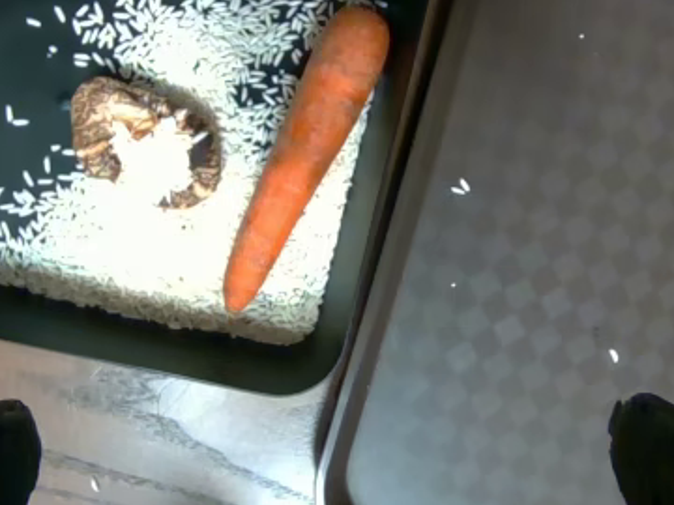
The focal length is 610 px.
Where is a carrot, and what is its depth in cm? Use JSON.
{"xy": [349, 55], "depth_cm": 23.1}
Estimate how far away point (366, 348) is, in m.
0.27
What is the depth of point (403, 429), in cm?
27.8
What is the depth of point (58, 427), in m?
0.27
